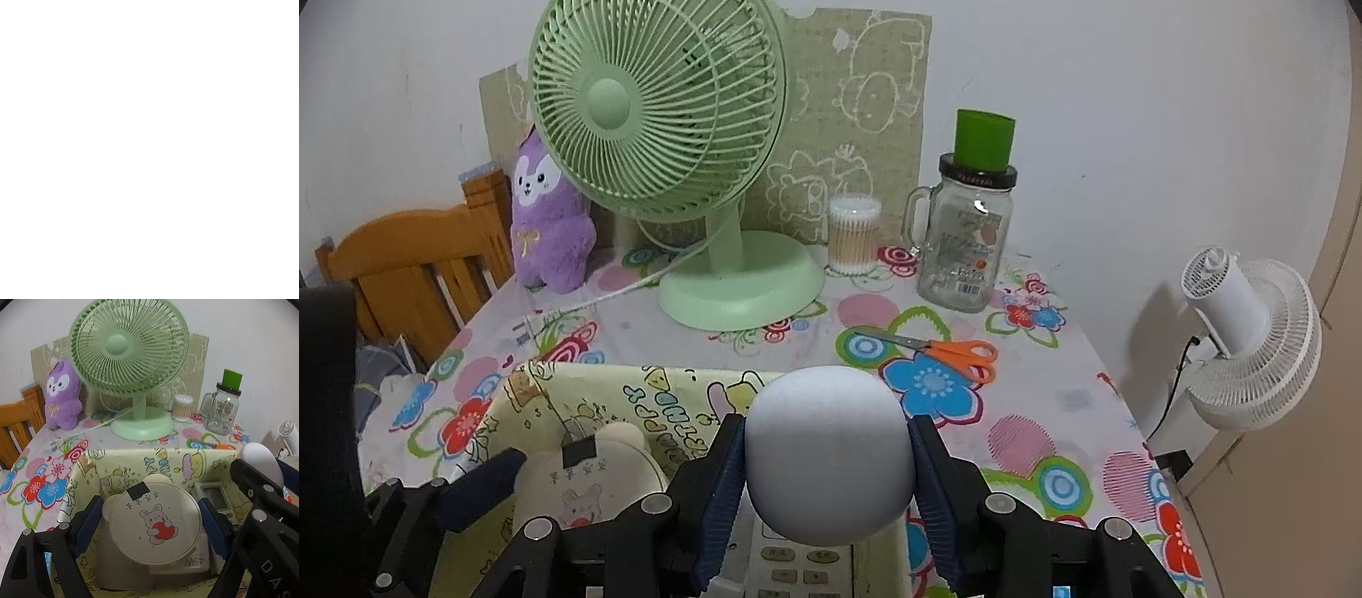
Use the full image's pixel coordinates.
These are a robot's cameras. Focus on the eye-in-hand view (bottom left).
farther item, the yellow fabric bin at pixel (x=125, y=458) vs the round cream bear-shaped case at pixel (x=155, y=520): the yellow fabric bin
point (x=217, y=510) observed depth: 14 centimetres
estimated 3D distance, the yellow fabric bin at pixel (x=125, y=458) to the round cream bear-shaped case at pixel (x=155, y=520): 8 centimetres
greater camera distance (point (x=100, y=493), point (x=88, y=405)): point (x=88, y=405)
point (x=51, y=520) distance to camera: 16 centimetres
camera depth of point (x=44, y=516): 17 centimetres
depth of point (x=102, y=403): 44 centimetres
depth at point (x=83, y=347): 18 centimetres
